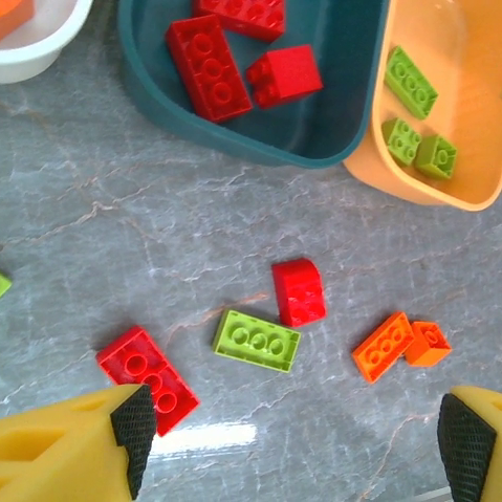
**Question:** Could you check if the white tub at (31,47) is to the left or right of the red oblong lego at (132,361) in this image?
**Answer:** Left.

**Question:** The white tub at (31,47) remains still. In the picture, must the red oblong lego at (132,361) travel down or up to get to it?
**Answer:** Up.

